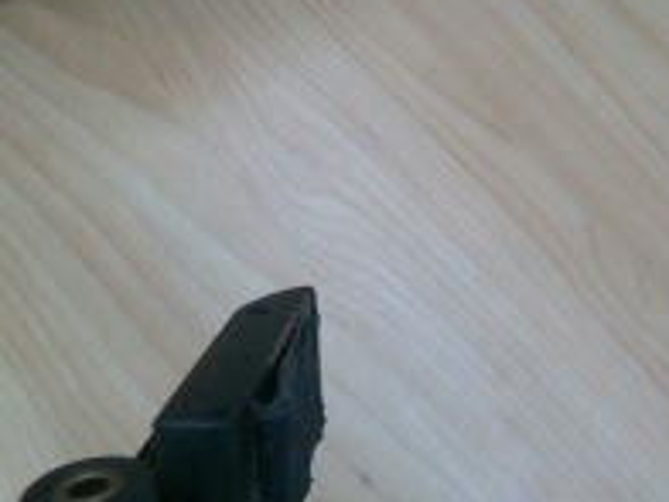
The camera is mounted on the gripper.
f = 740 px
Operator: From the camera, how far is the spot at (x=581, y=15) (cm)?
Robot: Depth: 31.7 cm.
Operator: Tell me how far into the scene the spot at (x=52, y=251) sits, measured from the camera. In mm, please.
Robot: Maybe 231 mm.
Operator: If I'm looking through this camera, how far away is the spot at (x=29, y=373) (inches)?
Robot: About 8.4 in from the camera.
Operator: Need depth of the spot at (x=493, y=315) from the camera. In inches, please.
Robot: Roughly 9.4 in.
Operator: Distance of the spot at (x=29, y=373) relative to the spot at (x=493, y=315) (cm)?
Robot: Looks like 13.6 cm.
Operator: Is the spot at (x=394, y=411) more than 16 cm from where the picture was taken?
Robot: yep
